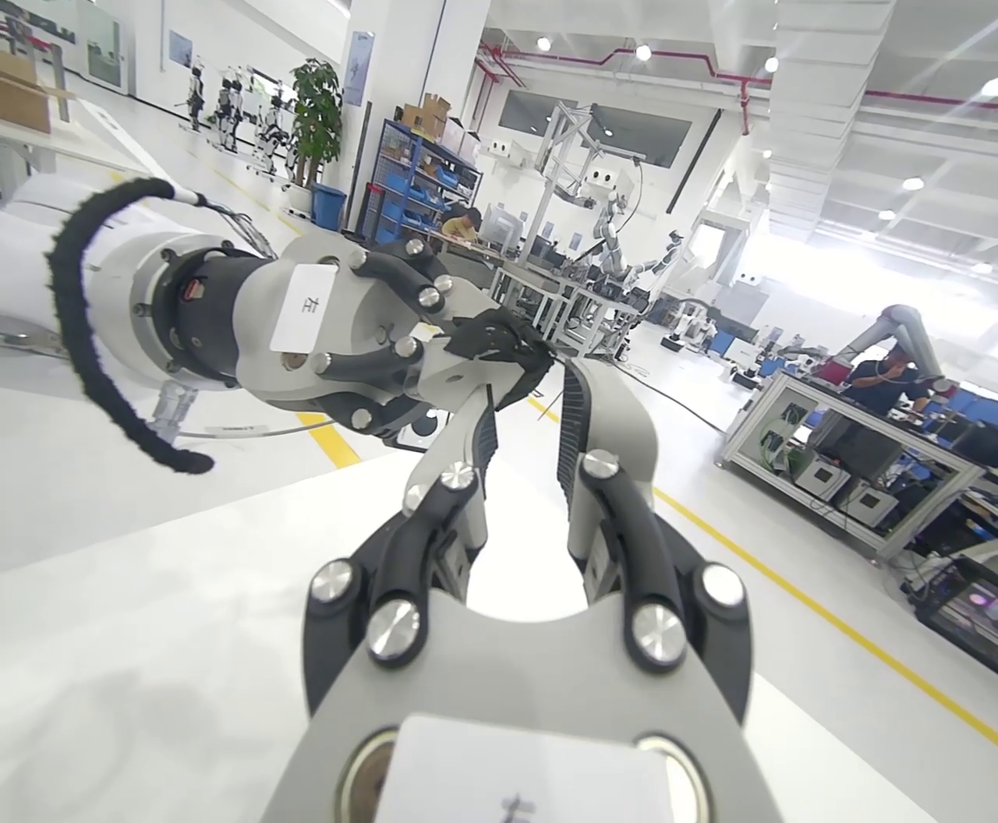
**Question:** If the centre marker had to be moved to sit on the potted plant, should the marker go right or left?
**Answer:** Left

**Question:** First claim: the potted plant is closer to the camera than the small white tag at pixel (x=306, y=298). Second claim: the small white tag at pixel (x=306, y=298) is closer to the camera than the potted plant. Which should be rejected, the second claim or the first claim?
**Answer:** The first claim

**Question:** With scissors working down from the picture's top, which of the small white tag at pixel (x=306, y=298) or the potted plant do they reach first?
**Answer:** The potted plant

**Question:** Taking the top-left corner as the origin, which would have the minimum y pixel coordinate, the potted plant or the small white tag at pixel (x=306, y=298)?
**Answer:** The potted plant

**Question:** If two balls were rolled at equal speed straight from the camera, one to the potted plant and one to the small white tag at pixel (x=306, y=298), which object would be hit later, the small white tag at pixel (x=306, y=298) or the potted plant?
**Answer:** The potted plant

